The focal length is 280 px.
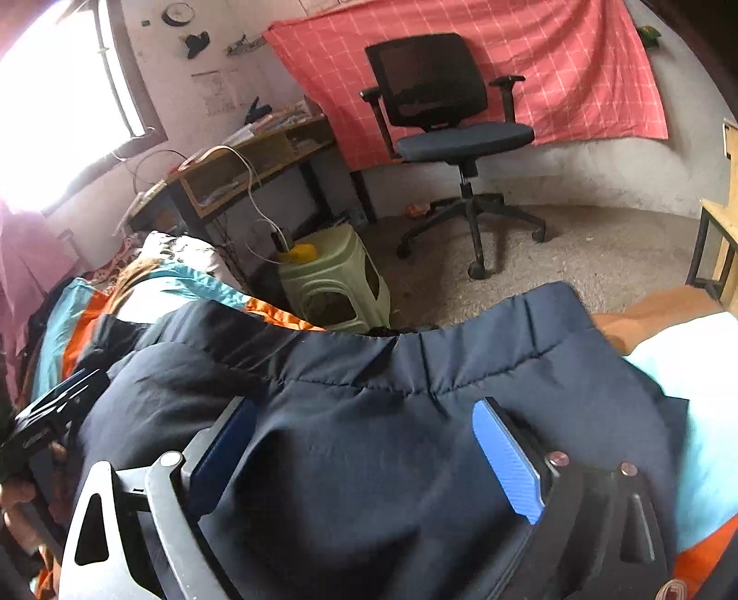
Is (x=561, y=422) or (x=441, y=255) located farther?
(x=441, y=255)

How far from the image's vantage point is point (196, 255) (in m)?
0.495

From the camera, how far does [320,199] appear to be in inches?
64.77

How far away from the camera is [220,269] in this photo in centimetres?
50.1

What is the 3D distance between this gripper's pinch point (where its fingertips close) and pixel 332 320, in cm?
73.9

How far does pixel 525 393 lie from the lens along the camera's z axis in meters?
0.101

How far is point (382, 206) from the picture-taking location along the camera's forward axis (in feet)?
5.225

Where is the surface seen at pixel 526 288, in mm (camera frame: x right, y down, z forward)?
(559, -110, 871)

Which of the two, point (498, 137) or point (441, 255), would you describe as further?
point (441, 255)

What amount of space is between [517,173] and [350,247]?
106.8 centimetres

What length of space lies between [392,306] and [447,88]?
3.127ft

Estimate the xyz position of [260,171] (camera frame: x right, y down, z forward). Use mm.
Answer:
(-354, -503, 813)

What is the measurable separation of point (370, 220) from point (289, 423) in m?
1.644

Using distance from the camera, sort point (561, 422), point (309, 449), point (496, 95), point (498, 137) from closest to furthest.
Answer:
point (561, 422) < point (309, 449) < point (498, 137) < point (496, 95)

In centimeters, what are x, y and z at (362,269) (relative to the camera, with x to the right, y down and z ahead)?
(-0.9, -14.6, 81.1)

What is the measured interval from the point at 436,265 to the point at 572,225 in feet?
2.393

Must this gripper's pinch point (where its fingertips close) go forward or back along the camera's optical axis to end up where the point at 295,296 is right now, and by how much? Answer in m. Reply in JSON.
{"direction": "forward", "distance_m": 0.664}

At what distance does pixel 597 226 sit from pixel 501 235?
53.1cm

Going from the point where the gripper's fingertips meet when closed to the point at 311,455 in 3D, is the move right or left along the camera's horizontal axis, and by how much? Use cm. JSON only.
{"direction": "left", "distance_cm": 2.3}

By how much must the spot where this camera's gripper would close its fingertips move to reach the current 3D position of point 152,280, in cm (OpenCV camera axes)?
(-36.5, -10.4, 25.2)

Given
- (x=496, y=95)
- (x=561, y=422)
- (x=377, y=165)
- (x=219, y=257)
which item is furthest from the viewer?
(x=377, y=165)

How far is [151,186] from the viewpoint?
0.732m

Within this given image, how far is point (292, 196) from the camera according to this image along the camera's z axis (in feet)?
4.829

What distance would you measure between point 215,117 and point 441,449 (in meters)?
1.488

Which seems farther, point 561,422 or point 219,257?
point 219,257

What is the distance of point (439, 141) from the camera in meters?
0.793

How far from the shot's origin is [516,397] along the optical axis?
0.103m
